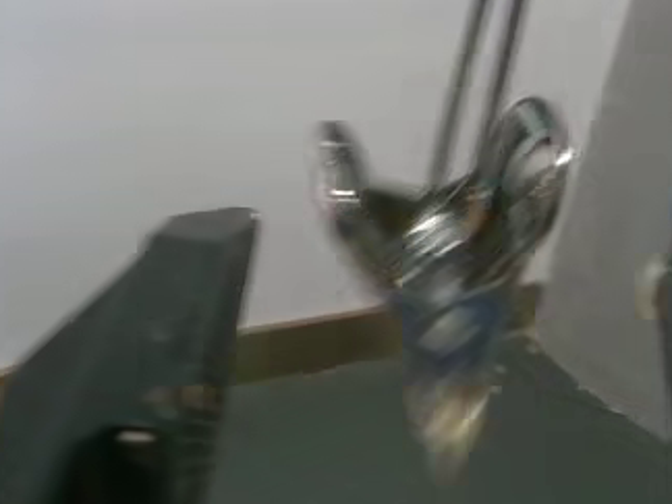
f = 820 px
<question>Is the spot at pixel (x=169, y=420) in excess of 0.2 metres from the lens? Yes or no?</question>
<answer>no</answer>
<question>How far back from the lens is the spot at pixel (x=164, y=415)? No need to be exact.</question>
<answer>about 0.06 metres</answer>
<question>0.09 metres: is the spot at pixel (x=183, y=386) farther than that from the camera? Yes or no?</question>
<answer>no</answer>
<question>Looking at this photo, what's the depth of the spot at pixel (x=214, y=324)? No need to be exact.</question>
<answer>about 0.07 metres</answer>
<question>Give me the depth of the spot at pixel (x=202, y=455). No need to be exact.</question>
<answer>about 0.07 metres</answer>
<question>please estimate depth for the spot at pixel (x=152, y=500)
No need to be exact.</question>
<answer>about 0.06 metres</answer>
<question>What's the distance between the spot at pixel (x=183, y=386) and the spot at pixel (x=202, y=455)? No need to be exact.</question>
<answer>about 0.01 metres</answer>
